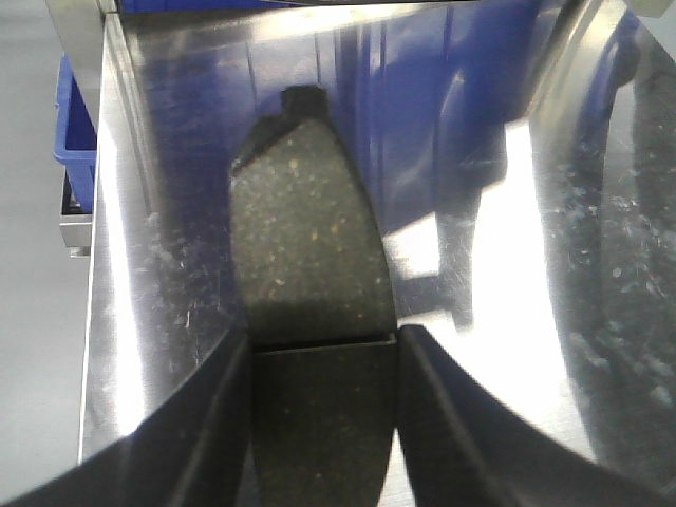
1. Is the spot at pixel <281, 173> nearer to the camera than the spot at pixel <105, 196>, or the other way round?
The spot at pixel <281, 173>.
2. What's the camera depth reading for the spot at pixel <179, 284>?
37.0 centimetres.
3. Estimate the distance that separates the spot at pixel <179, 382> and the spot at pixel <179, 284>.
7.1 centimetres.
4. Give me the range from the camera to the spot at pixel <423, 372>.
9.5 centimetres.
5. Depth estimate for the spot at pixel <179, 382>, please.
33.1 centimetres.
